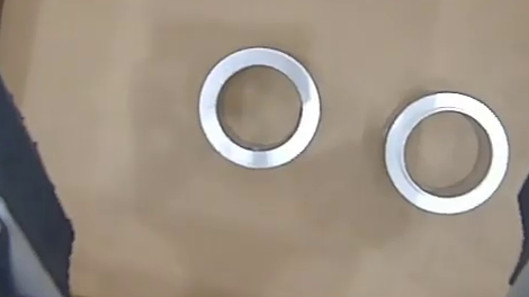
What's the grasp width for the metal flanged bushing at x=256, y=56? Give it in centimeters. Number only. 4.9
